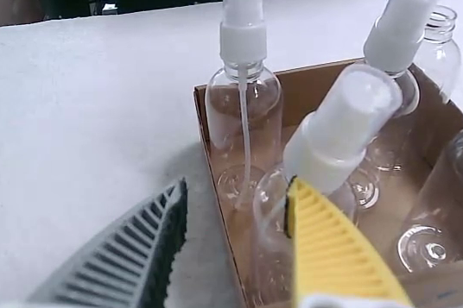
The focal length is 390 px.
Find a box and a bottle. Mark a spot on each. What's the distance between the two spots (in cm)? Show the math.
Box: pixel (383, 226), depth: about 24.6 cm
Bottle: pixel (244, 91), depth: about 20.5 cm
Difference across the image: about 12.3 cm
Depth difference = 24.6 - 20.5 = 4.1 cm
Distance = sqrt(difference across the image^2 + depth difference^2) = sqrt(12.3^2 + 4.1^2) = 13.0 cm
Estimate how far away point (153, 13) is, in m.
0.481
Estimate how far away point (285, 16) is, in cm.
45.9
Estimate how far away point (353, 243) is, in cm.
9.6
